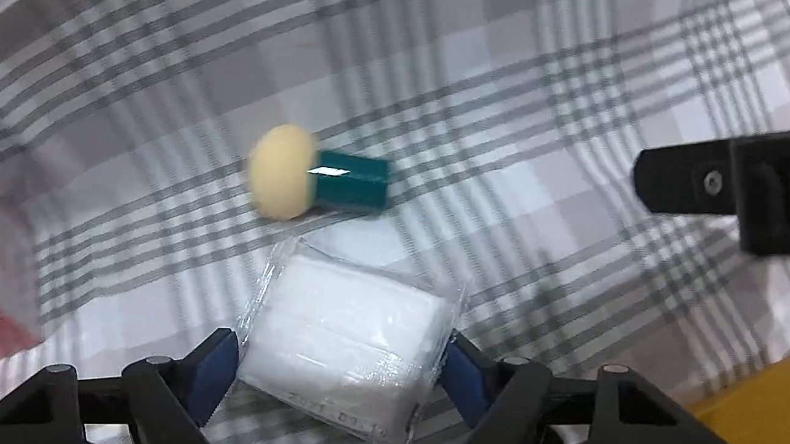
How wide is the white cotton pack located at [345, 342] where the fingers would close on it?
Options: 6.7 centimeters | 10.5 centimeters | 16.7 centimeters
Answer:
6.7 centimeters
